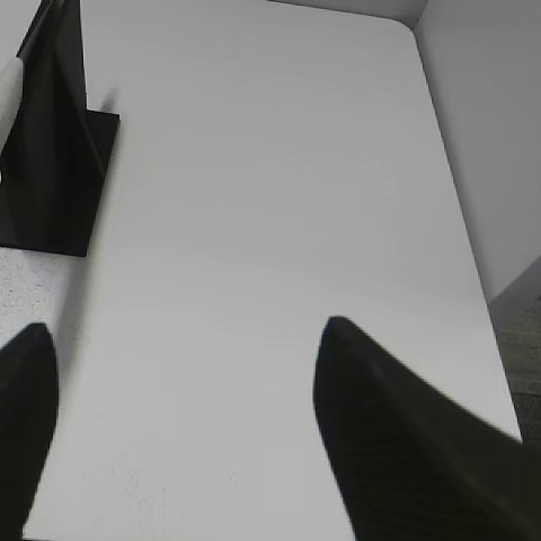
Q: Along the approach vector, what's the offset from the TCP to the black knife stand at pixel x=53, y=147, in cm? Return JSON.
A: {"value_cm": 29.4}
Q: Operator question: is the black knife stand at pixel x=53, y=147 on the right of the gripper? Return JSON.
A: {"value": false}
